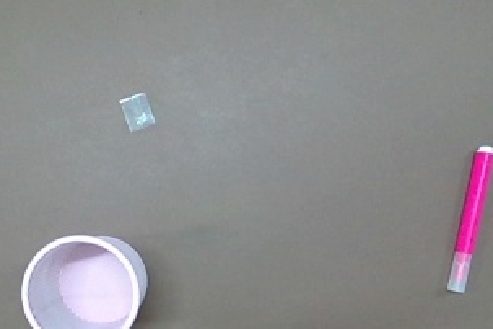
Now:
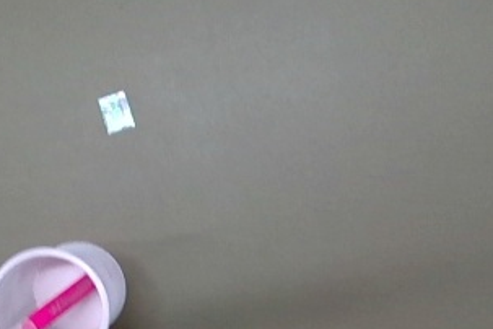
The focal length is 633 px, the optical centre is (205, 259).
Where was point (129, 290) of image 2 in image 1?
[150, 280]
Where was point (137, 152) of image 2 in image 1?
[158, 148]
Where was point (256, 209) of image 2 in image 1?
[270, 199]
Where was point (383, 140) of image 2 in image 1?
[387, 132]
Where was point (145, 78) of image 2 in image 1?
[164, 79]
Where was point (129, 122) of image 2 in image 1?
[150, 121]
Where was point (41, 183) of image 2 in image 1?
[66, 179]
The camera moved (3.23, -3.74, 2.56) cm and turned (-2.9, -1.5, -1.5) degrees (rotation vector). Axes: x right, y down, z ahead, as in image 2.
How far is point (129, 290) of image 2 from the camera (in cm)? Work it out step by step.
Same point in image 1: (150, 280)
Lens distortion: small
With the camera's turn undone = (150, 280) rotated by (2.9, 1.5, 1.5) degrees = (167, 247)
Parallax in y = 247 - 290 = -43 px
Pixels from centre = 247 - 259 = -12 px
Depth = (focal length × move down - pixels from centre × move ahead) / parallax = (633 × (-3.74) - (-12) × 2.56) / (-43) = (-2367.42 - (-30.72)) / (-43) = -2336.7 / (-43) = 54.3 cm
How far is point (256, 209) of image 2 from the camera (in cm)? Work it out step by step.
Same point in image 1: (270, 199)
Lens distortion: small
With the camera's turn undone = (270, 199) rotated by (2.9, 1.5, 1.5) degrees = (289, 168)
Parallax in y = 168 - 209 = -41 px
Pixels from centre = 168 - 259 = -91 px
Depth = (focal length × move down - pixels from centre × move ahead) / parallax = (633 × (-3.74) - (-91) × 2.56) / (-41) = (-2367.42 - (-232.96)) / (-41) = -2134.46 / (-41) = 52.1 cm
